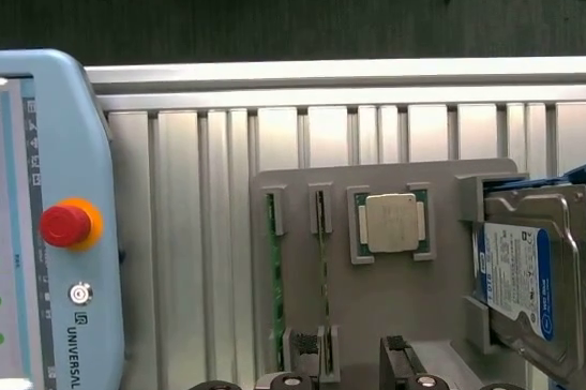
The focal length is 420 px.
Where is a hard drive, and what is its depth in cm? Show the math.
Position in the image: (561, 299)
Edge pixels: (551, 186), (565, 389)
Apparent span = √((565 - 551)² + (389 - 186)²) = 203 px
True span ≈ 10.1 cm
Depth = focal length × true span / apparent span = 420 × 10.1 / 203 = 20.9 cm
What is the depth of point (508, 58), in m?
0.34
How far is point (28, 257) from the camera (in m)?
0.30
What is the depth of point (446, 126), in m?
0.34
